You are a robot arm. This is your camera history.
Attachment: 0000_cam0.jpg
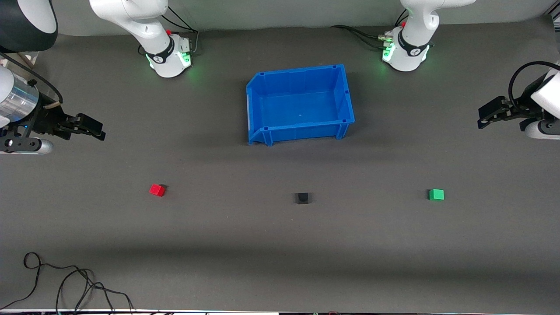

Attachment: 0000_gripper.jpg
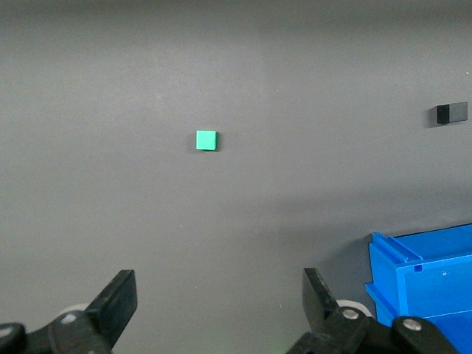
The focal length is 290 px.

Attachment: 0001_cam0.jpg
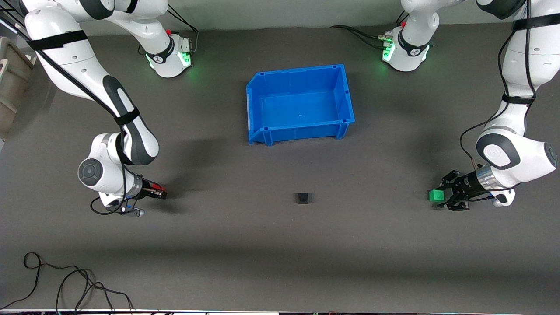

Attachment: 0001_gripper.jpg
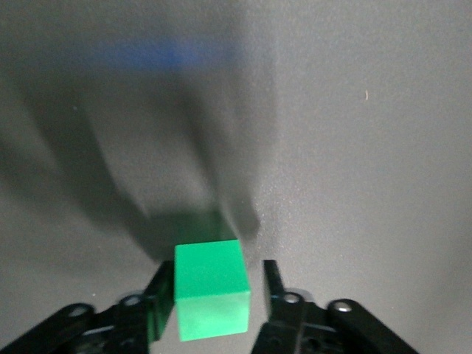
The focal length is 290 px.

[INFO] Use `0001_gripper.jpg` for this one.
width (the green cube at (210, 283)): 3.4 centimeters
